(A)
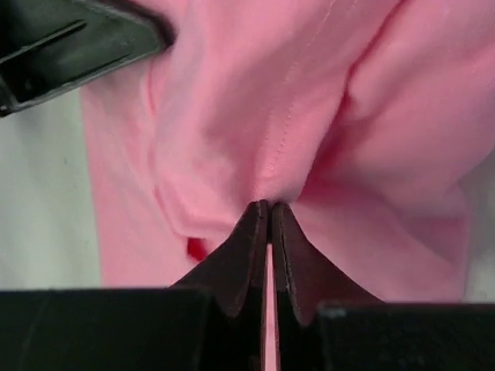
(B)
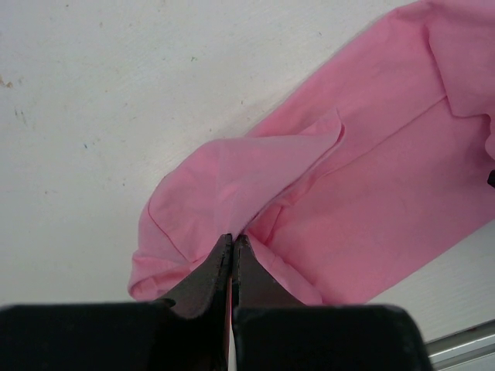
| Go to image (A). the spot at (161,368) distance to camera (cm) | 3.2 |
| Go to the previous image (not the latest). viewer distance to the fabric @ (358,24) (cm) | 12.4 |
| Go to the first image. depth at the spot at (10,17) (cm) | 20.7 |
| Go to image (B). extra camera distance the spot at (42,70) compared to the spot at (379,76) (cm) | 4.8 |
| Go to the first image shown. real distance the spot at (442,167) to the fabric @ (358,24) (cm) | 4.9 |
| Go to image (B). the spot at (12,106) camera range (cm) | 35.1 |
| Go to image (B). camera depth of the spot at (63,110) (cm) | 34.3 |
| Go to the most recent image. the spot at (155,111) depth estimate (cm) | 32.7 |
